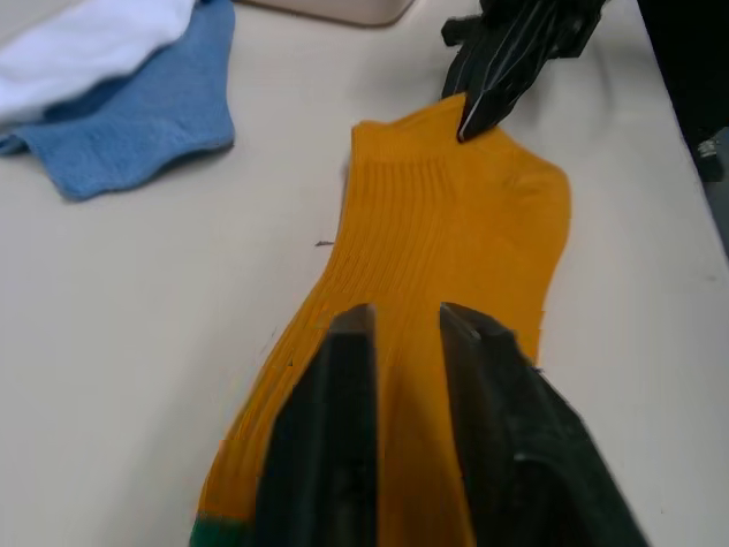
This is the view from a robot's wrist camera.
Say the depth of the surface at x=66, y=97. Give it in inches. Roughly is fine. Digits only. 9
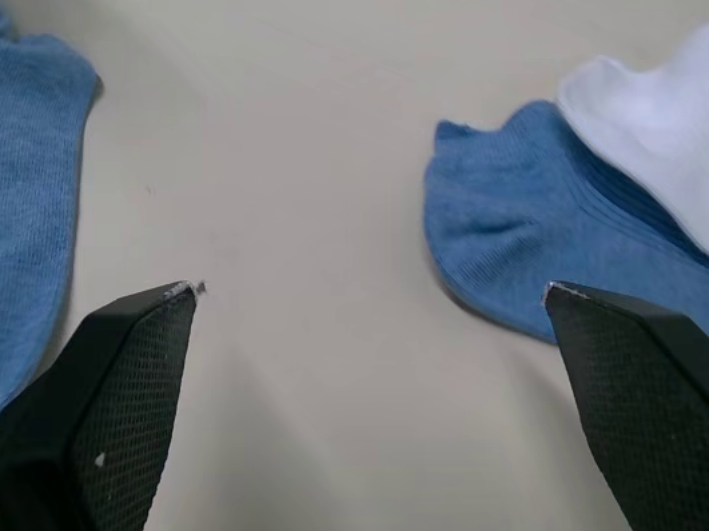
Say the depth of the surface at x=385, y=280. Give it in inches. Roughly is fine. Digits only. 6
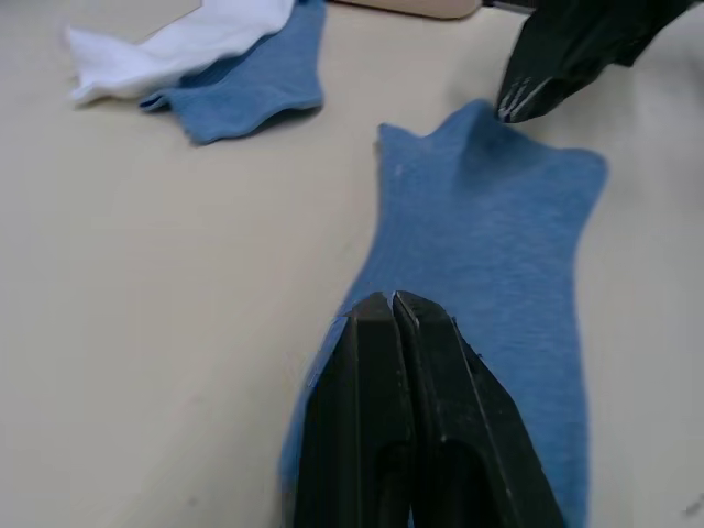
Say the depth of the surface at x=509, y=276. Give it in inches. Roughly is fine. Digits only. 6
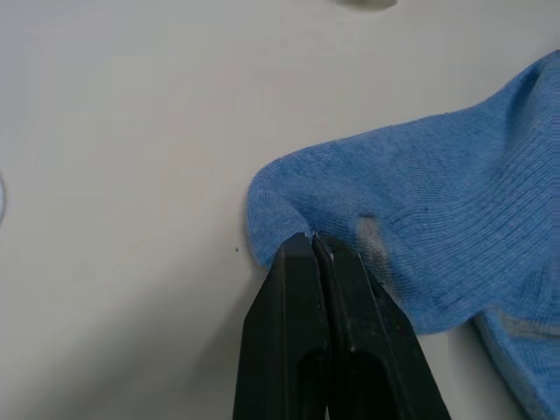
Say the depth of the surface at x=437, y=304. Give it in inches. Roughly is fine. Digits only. 4
